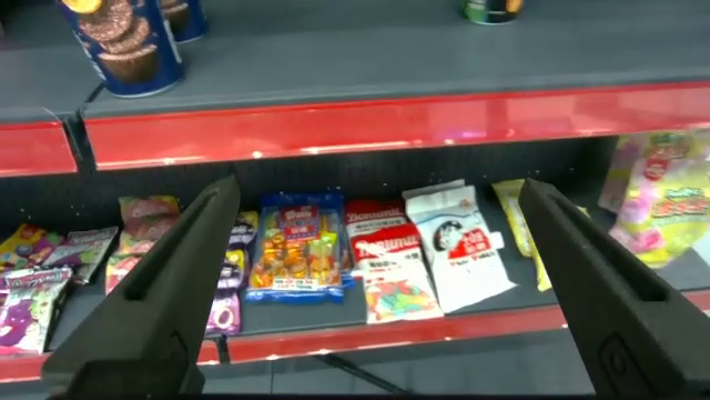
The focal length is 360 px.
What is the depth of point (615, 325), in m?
0.08
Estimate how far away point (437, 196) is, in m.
0.69
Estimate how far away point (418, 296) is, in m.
0.60
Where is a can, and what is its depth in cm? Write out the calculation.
Location: (119, 27)
Endpoints: (88, 56), (163, 19)
Size in the image = sqrt((163 - 88)**2 + (56 - 19)**2) = 84 px
True size ~ 6.4 cm
Depth = focal length * true size / size in the image = 360 * 6.4 / 84 = 27.4 cm
